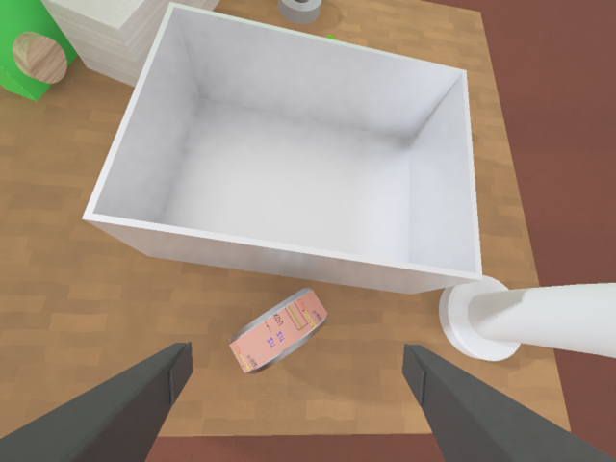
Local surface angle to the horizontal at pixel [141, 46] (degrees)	90°
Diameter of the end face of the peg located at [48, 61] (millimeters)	46 mm
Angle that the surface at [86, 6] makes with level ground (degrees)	0°
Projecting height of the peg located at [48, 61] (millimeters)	15 mm
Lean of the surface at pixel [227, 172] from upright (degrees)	90°
